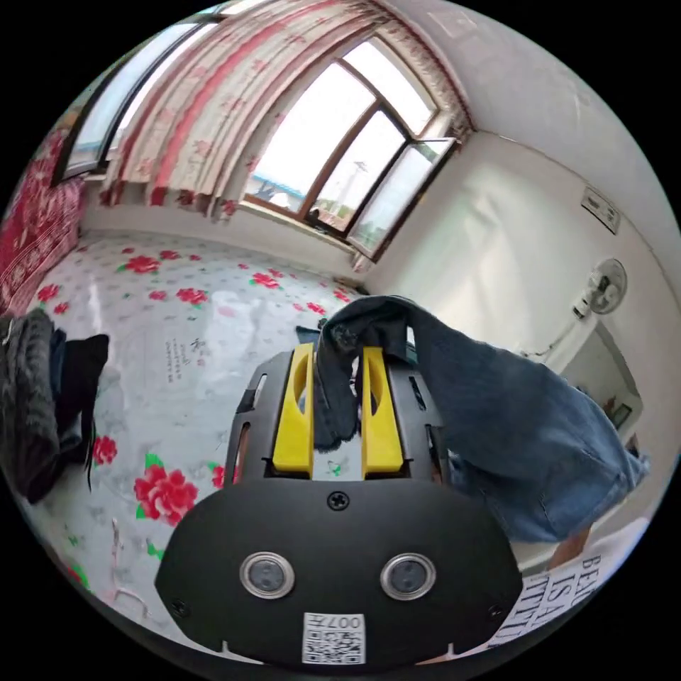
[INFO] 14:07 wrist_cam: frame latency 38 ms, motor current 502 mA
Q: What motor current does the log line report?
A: 502 mA
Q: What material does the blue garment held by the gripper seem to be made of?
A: It seems to be made of denim.
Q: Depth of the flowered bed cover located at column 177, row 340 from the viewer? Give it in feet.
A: Approximately 2.0 feet.
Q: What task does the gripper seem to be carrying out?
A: Picking up or folding clothes
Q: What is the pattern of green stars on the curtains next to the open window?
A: The curtains don't have green stars; they have pale and reddish stripes with a floral pattern.
